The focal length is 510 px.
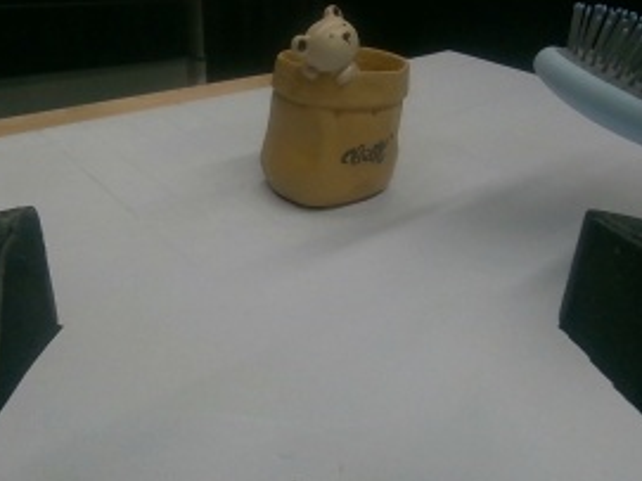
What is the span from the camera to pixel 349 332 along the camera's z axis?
0.215 meters

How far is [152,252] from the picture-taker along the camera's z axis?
0.828 ft

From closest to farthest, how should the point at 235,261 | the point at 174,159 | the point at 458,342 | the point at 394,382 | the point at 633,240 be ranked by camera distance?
the point at 633,240
the point at 394,382
the point at 458,342
the point at 235,261
the point at 174,159

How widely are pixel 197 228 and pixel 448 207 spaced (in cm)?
15.2

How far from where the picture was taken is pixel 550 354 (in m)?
0.215

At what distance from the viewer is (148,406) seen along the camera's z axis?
0.172m

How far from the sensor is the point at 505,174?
0.371 m

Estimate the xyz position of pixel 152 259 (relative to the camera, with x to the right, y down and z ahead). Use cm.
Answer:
(-8.4, 0.9, 24.7)

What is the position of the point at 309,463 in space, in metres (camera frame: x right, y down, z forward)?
(-0.004, 0.071, 0.160)

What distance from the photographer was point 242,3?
1.944 meters

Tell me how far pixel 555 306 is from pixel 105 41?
1.704 metres

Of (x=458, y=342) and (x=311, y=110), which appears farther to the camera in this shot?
(x=311, y=110)

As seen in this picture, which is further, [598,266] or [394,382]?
[394,382]

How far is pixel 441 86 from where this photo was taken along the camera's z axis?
558mm

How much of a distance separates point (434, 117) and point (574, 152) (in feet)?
0.382

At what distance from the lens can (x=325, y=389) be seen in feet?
0.615

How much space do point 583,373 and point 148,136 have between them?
12.66 inches

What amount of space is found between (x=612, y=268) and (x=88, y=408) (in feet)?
0.529

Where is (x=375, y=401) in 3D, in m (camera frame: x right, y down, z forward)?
(0.019, 0.058, 0.185)

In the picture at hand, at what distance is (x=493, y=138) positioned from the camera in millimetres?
432

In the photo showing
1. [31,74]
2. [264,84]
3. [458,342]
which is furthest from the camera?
[31,74]

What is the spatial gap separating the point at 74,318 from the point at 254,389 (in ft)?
0.279

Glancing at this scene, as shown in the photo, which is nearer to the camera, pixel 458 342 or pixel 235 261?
pixel 458 342
